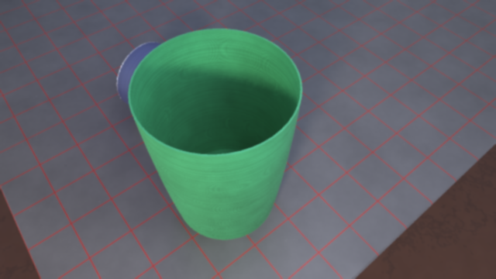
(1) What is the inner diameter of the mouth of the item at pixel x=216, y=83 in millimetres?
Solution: 121
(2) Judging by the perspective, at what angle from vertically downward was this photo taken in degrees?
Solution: 35
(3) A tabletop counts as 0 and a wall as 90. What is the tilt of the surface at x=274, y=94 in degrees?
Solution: 88
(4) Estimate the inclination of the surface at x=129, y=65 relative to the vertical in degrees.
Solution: 60
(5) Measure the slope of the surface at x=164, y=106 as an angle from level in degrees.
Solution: 88
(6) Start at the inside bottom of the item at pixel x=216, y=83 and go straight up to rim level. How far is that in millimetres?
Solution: 166
